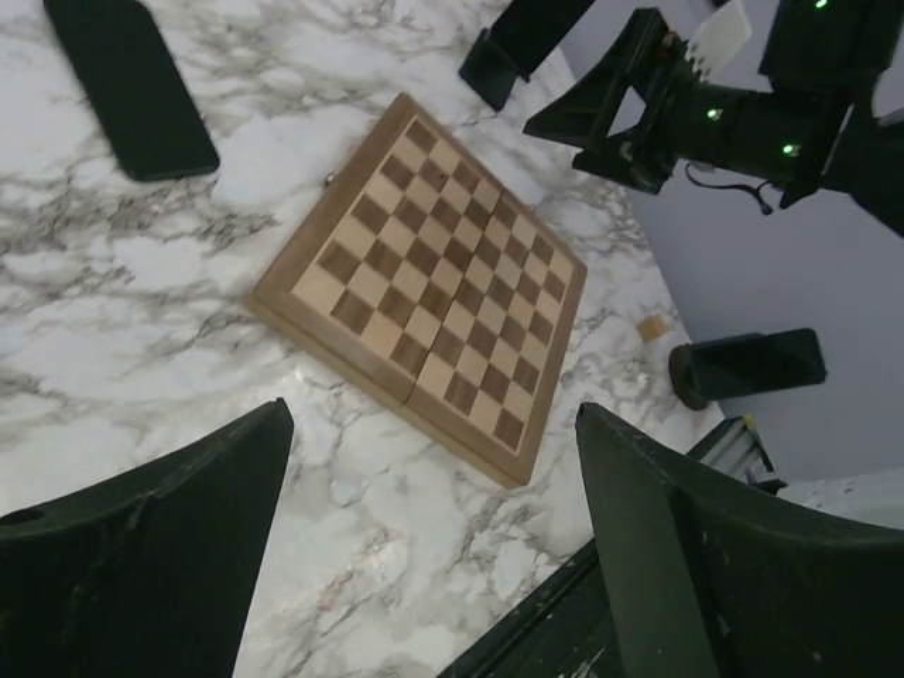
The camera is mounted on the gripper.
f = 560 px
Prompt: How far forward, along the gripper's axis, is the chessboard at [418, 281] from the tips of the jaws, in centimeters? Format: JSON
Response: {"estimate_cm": 27.5}

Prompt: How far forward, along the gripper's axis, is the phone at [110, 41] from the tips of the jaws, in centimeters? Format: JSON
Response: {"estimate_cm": 34.7}

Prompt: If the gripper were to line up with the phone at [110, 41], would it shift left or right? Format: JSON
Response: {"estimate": "left"}

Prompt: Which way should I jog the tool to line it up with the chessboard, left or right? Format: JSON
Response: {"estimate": "left"}

